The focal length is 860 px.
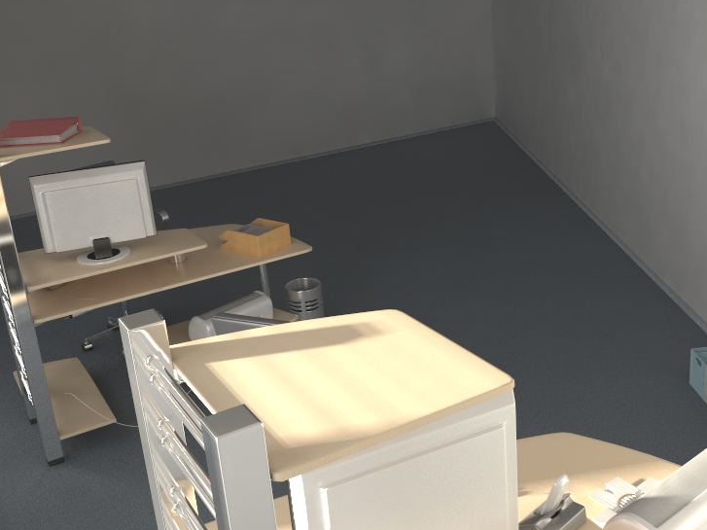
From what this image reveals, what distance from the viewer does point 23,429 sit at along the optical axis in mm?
4489

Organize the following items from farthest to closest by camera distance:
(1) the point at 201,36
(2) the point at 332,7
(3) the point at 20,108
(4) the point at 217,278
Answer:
(2) the point at 332,7 → (1) the point at 201,36 → (3) the point at 20,108 → (4) the point at 217,278

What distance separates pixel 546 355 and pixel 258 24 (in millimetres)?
5420

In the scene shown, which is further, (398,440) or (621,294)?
(621,294)

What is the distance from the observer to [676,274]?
5.22m

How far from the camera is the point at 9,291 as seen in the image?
3.82 meters

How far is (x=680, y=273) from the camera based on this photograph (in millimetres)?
5155

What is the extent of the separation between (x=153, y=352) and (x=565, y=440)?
146 cm

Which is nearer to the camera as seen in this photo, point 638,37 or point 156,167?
point 638,37

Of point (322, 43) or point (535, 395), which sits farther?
point (322, 43)

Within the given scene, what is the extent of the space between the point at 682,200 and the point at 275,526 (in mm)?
4268

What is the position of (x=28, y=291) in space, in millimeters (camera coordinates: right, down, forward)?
(-1445, 115, 3912)

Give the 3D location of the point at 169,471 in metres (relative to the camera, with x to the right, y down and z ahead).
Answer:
(-0.37, 0.42, 1.77)

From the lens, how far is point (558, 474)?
249 centimetres

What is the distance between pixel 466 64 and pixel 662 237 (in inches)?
209

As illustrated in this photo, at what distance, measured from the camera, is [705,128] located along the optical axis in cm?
459

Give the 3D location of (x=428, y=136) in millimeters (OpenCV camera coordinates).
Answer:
(874, -1498, 9992)

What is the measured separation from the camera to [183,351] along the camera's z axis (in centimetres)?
175

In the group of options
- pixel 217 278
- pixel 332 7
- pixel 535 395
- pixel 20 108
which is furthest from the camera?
pixel 332 7

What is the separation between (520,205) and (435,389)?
19.4 ft

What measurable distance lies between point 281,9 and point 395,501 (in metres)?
7.80

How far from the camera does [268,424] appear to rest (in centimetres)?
146

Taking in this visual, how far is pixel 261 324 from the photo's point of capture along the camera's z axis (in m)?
2.90
